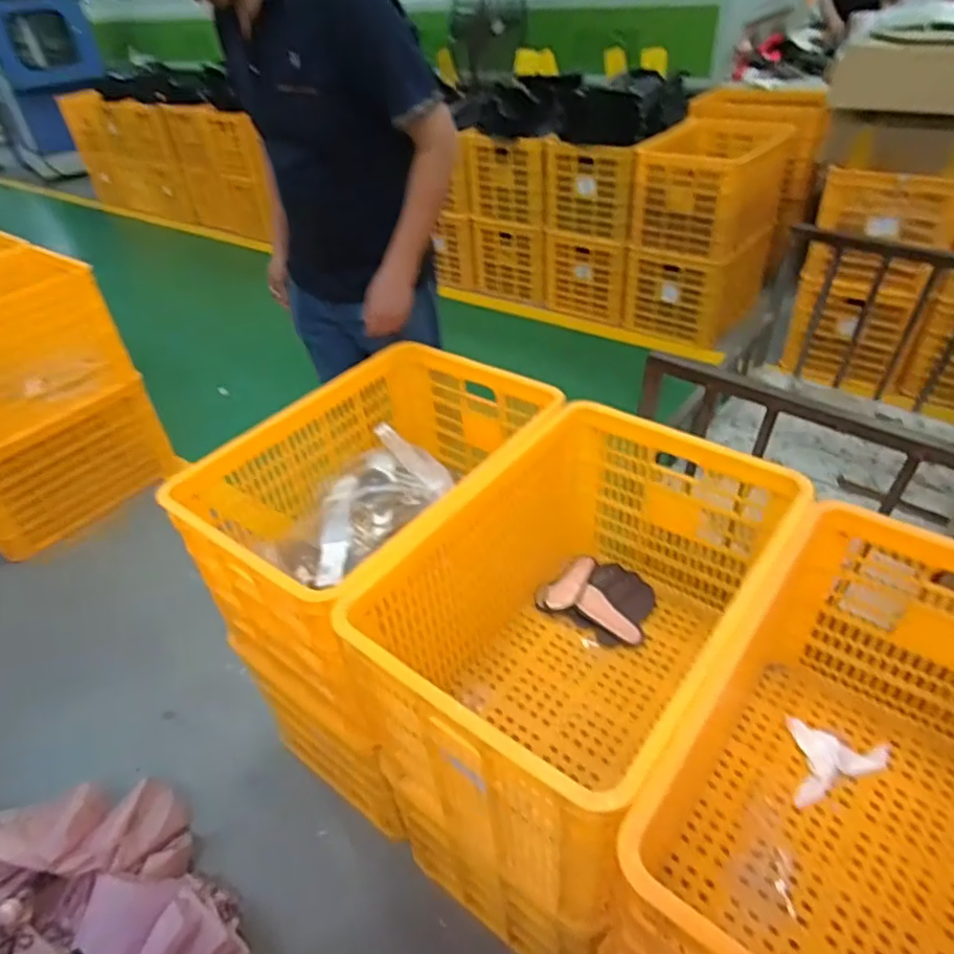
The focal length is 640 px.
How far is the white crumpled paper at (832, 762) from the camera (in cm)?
95.8
